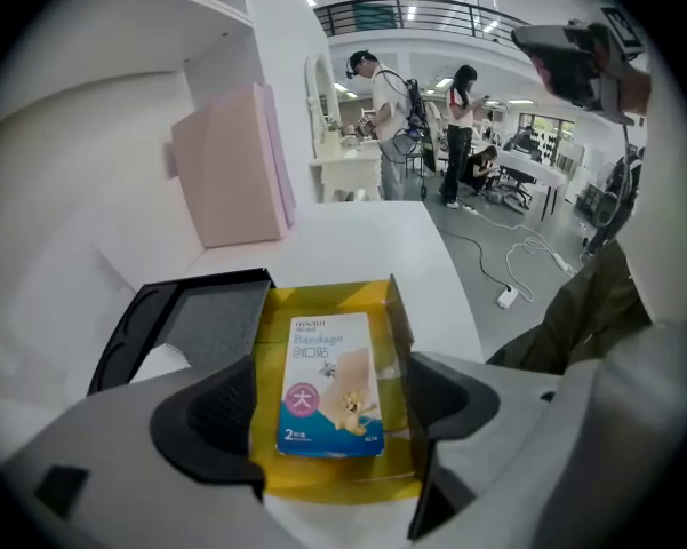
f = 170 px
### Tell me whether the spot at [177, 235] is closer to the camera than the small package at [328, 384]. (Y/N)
N

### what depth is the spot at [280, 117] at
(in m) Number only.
0.622

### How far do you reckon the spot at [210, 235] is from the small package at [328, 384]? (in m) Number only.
0.431

